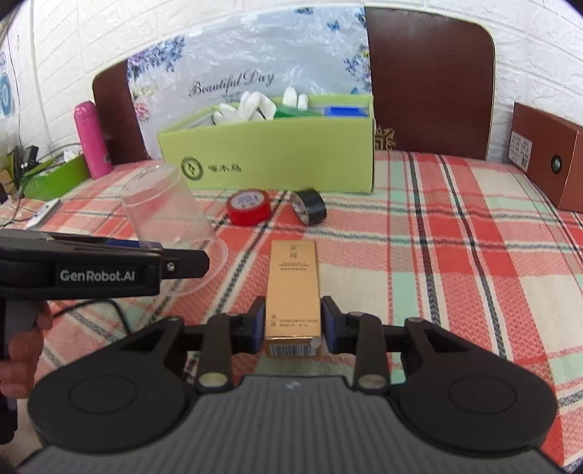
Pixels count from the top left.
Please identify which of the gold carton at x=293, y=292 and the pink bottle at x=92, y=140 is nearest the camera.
the gold carton

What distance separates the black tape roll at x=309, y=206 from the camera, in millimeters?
248 millimeters

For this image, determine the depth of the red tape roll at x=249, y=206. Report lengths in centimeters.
27 centimeters

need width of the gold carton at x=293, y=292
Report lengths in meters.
0.03 meters

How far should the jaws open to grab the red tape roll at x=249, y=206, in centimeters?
5 centimeters

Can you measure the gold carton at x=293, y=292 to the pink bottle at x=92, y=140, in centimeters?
64 centimeters

